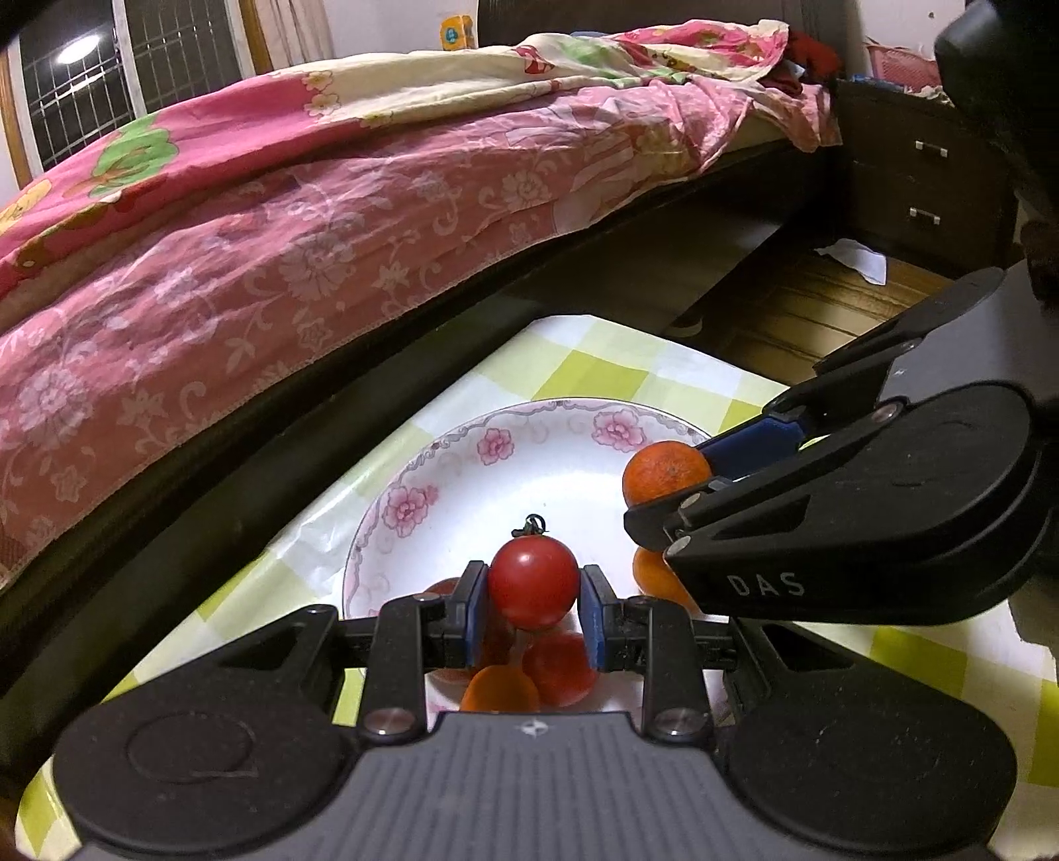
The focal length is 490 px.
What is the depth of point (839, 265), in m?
0.98
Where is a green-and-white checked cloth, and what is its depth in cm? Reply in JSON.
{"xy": [682, 375], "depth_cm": 30.2}
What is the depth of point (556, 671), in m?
0.16
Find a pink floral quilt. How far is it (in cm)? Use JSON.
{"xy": [251, 225], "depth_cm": 21.1}
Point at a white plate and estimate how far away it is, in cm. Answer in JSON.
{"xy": [549, 458], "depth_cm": 25.1}
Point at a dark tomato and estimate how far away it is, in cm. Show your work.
Position in the image: (535, 581)
Opposite edges: (501, 613), (566, 547)
Apparent size = sqrt((566 - 501)^2 + (613 - 547)^2) = 93 px
True size: about 2.8 cm
Depth = focal length * true size / apparent size = 490 * 2.8 / 93 = 14.8 cm
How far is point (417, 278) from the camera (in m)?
0.29
